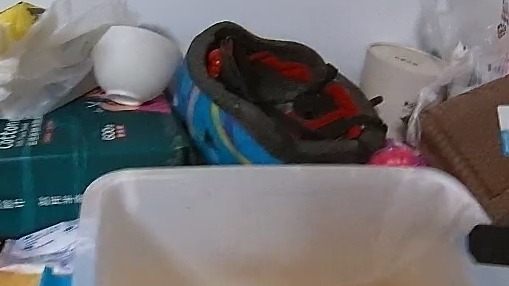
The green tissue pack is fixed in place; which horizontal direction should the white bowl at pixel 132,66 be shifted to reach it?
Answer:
Left.
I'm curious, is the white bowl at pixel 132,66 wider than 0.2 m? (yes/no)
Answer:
No.
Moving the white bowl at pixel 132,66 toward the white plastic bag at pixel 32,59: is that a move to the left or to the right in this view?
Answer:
Left.
